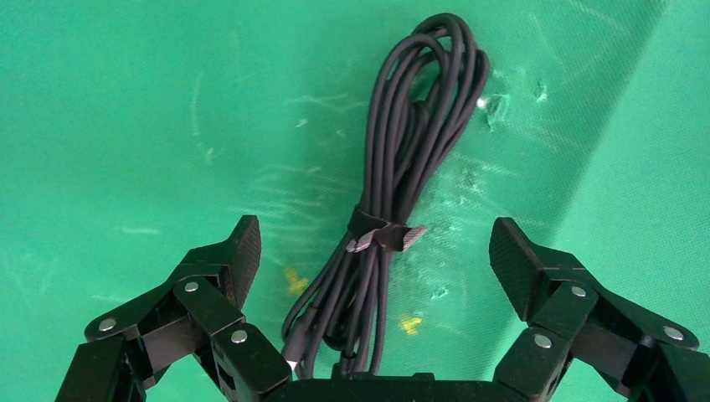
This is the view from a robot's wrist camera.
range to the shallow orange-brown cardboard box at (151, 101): Can't see any shallow orange-brown cardboard box
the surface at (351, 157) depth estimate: 7.0 inches
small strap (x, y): (381, 236)
